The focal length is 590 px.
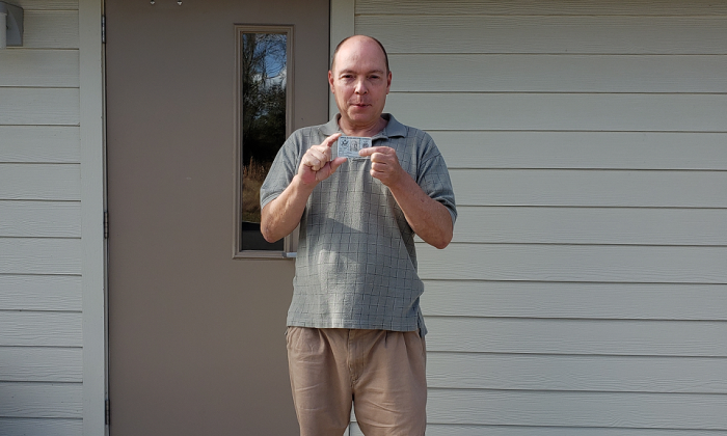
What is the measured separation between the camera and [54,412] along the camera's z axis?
8.30 ft

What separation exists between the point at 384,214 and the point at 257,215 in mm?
993

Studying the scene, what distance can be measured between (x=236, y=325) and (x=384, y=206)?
1139 mm

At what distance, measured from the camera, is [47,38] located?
8.02 feet

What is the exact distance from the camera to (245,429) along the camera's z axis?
8.25ft

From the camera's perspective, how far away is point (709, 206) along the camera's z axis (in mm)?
2438

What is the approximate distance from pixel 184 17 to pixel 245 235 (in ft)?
3.03

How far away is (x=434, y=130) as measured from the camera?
7.98ft

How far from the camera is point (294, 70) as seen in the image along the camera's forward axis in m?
2.43

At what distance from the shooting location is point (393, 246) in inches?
63.9

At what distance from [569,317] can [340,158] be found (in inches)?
56.6

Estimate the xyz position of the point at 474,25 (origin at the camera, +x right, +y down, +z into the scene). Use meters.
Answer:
(0.45, -0.79, 2.42)

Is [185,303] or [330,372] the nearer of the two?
[330,372]

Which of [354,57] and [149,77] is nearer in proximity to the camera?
[354,57]

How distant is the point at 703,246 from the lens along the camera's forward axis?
2451mm

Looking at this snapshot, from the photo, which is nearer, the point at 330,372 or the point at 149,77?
the point at 330,372

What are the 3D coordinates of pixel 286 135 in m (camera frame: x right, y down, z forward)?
(-0.32, -0.34, 2.46)

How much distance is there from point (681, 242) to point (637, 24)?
2.99ft

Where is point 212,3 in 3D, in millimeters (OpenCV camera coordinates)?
(-615, -872, 2412)

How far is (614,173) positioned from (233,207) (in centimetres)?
158

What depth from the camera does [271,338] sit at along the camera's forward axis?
2486 mm
